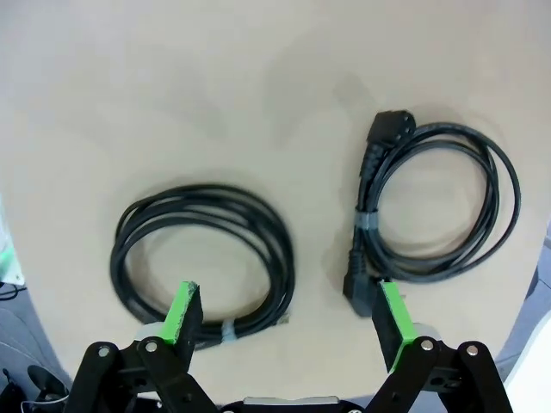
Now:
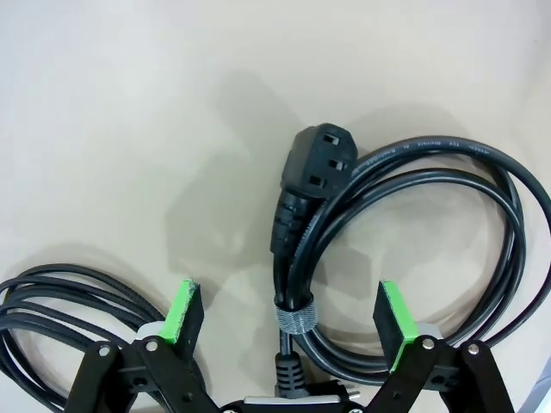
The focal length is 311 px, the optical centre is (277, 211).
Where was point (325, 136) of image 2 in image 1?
[403, 116]
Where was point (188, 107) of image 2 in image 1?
[316, 90]
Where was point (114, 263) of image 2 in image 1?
[250, 184]
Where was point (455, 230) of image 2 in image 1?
[456, 179]
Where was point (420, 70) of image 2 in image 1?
[442, 84]
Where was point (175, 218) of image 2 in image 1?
[300, 155]
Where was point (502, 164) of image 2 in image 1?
[483, 142]
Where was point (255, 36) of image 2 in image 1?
[357, 55]
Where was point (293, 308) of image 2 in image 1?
[368, 211]
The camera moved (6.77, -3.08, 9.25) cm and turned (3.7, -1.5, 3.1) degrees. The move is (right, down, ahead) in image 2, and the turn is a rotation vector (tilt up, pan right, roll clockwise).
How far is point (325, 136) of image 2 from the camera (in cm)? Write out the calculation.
Same point in image 1: (403, 116)
Lens distortion: too large to triangulate
Estimated depth ≈ 8.9 cm
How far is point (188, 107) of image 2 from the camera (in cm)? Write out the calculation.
Same point in image 1: (316, 90)
Lens distortion: too large to triangulate
Estimated depth ≈ 12.3 cm
